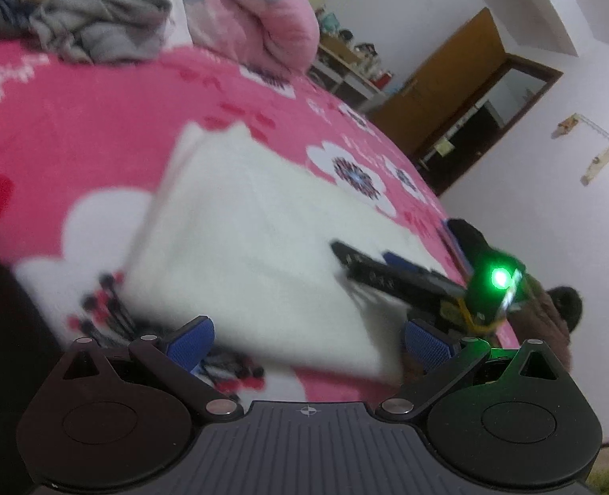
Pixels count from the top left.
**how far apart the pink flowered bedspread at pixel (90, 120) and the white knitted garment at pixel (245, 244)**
Roughly 20.6 centimeters

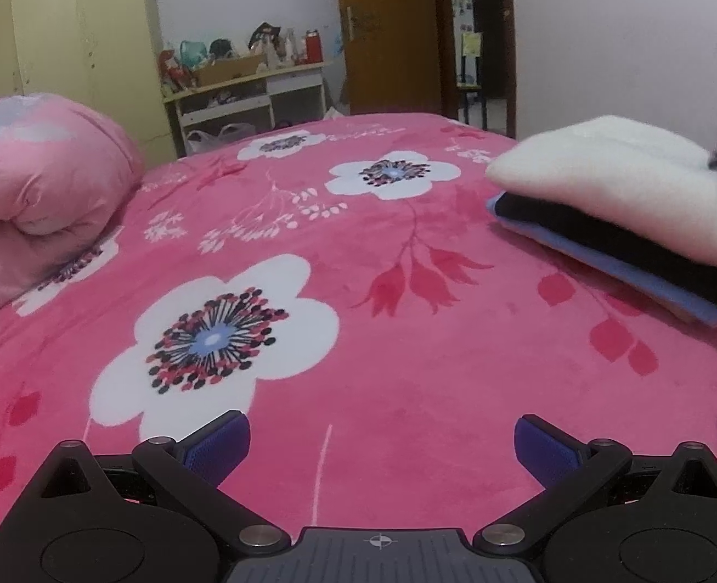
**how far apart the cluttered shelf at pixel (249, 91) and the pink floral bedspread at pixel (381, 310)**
Roughly 190.5 centimeters

